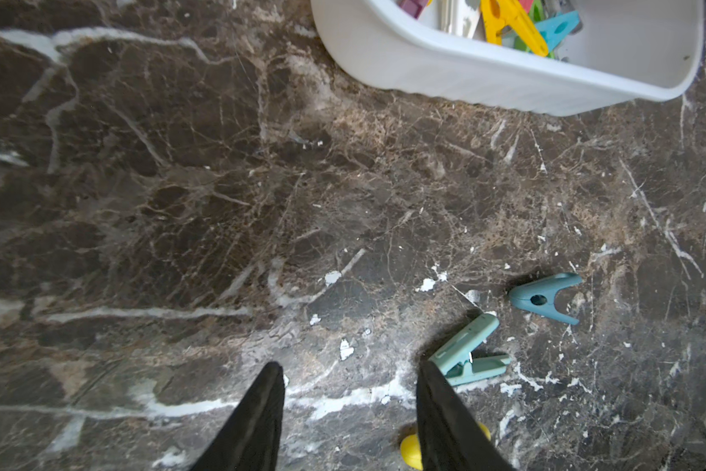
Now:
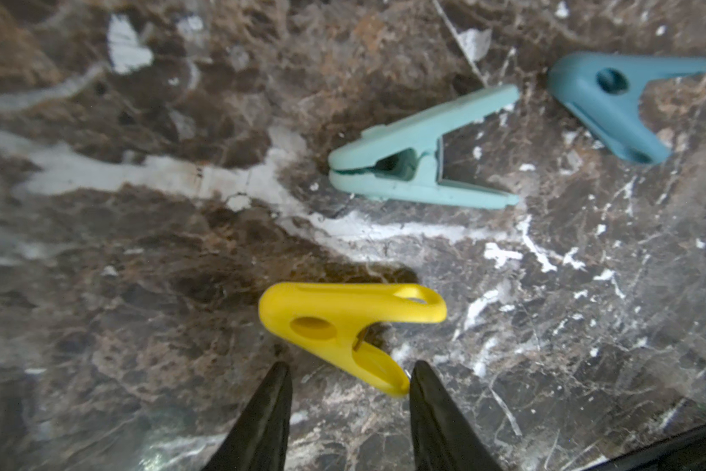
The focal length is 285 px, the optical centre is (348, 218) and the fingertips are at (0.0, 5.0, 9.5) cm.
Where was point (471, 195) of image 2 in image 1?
[489, 371]
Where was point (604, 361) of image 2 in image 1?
[595, 439]
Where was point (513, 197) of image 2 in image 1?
[508, 358]
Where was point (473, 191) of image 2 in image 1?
[490, 369]
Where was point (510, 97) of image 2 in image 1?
[495, 324]
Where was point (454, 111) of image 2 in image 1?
[474, 339]
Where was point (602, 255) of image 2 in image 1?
[567, 370]
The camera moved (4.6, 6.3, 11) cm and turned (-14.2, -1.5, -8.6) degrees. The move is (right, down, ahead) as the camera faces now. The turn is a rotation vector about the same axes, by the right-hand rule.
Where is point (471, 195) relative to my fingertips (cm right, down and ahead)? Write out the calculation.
In image 1: (489, 371)
Lens distortion: small, but non-square pixels can throw off triangulation
Depth ~ 8.5 cm
Right of the camera = (x - centre x) * depth / focal length = (471 - 348) * 8.5 / 285 = 3.7 cm
Down from the camera = (y - centre y) * depth / focal length = (195 - 218) * 8.5 / 285 = -0.7 cm
Offset = (right, down, depth) - fingertips = (3.7, -0.7, 8.5) - (0.0, 5.0, 9.5) = (3.7, -5.7, -1.0) cm
Would closing now pinch that exact spot? no
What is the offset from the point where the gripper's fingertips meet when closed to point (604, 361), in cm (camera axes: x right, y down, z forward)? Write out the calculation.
In image 1: (595, 439)
Lens distortion: small, but non-square pixels can throw off triangulation
Depth ~ 15.7 cm
Right of the camera ~ 14.2 cm
Down from the camera ~ 7.4 cm
Offset = (right, down, depth) - fingertips = (14.2, 7.4, 15.7) - (0.0, 5.0, 9.5) = (14.2, 2.4, 6.2) cm
Would closing now pinch that exact spot? no
